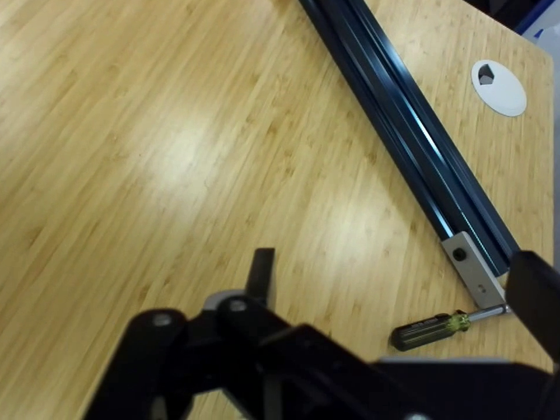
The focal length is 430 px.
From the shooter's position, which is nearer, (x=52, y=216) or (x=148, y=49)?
(x=52, y=216)

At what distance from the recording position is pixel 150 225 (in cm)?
35.7

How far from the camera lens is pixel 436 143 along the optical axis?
0.432m

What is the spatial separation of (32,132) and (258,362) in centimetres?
33.3

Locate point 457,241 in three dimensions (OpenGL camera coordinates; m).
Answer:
(0.174, -0.031, -0.409)

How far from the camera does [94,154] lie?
1.194 ft

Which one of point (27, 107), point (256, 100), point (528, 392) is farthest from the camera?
point (256, 100)

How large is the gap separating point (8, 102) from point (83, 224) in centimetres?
11.7

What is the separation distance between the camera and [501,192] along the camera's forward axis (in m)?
0.500

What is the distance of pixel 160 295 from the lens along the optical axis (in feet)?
1.110

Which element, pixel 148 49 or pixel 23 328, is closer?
pixel 23 328

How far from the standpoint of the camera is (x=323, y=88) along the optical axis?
0.474m

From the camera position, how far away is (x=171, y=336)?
0.103 meters

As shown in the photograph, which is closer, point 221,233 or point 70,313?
point 70,313

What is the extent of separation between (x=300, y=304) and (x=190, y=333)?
0.265m

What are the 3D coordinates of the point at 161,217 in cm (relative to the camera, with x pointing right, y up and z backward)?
(-9.7, -0.7, -36.2)

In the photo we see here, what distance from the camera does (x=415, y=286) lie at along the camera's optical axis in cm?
41.2

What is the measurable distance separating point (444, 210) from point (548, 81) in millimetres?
372

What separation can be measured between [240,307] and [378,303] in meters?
0.302

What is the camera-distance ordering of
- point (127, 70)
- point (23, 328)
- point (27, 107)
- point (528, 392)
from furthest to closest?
point (127, 70)
point (27, 107)
point (23, 328)
point (528, 392)

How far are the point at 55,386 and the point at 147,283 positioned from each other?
0.087 m

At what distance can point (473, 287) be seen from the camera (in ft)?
1.349

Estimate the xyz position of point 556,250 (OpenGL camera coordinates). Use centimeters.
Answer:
(48.9, -7.2, -72.3)
